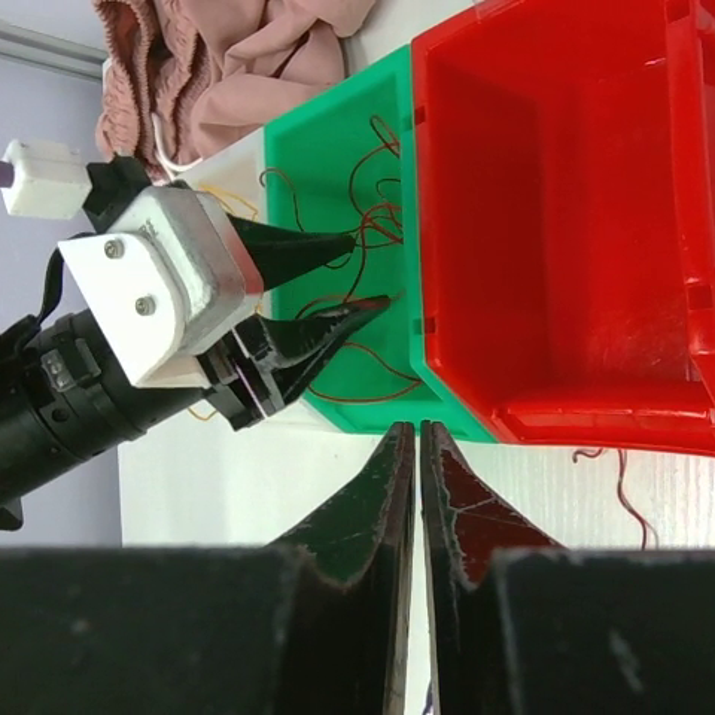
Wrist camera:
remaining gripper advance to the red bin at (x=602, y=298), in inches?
5.1

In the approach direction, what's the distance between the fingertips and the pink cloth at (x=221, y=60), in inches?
15.2

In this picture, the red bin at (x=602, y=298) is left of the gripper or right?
right

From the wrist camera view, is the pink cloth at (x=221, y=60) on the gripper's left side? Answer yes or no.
Yes.

